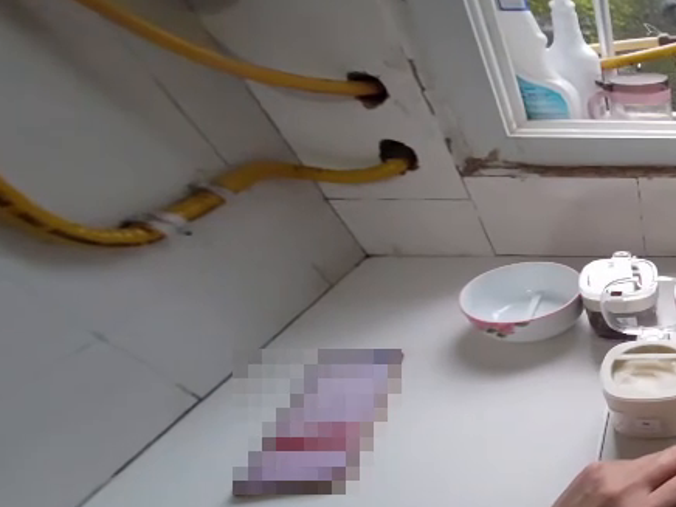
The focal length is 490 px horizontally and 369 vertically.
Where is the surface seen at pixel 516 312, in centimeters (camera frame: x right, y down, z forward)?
(14.6, 8.1, 53.9)

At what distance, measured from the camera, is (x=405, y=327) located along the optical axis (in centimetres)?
62.9

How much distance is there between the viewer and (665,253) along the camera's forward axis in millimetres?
550

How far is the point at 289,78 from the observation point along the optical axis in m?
0.593

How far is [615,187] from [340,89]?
10.92 inches

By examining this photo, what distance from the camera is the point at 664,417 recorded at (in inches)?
12.39

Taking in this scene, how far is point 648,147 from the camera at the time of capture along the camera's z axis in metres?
0.491

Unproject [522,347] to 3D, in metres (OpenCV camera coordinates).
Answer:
(0.146, 0.127, 0.520)

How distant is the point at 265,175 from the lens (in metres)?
0.657

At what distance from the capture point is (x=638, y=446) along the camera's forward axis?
344mm

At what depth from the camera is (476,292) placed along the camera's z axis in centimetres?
55.0

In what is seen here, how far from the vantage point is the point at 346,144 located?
2.135ft

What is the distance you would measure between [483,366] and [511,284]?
0.383ft

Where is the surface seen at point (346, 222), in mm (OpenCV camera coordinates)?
(2, -51, 742)
